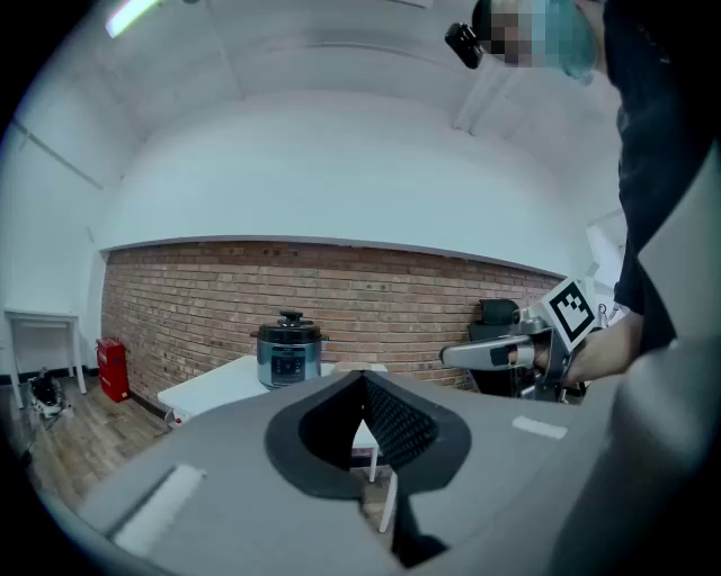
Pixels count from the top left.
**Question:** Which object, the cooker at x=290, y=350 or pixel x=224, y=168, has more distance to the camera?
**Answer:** For the cooker at x=290, y=350 versus pixel x=224, y=168, the deeper object is pixel x=224, y=168.

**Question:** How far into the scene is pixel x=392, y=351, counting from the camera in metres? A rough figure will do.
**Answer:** Pixel x=392, y=351 is at a depth of 0.94 m.

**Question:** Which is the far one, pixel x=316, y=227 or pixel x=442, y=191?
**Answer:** Between pixel x=442, y=191 and pixel x=316, y=227, the one that lies farther from the camera is pixel x=442, y=191.

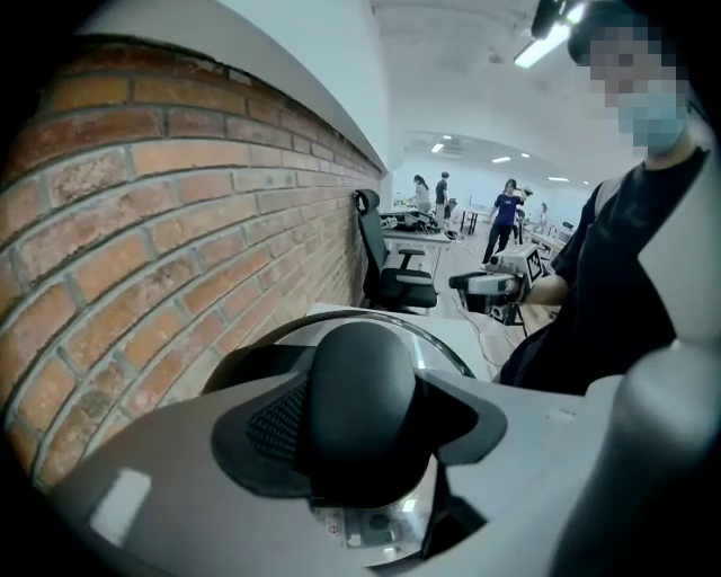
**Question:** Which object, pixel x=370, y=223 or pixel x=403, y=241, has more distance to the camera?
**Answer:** For pixel x=370, y=223 versus pixel x=403, y=241, the deeper object is pixel x=403, y=241.

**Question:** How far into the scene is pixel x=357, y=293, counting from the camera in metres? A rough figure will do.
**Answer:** Pixel x=357, y=293 is at a depth of 1.50 m.

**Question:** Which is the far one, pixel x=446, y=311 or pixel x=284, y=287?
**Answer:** Between pixel x=284, y=287 and pixel x=446, y=311, the one that lies farther from the camera is pixel x=446, y=311.

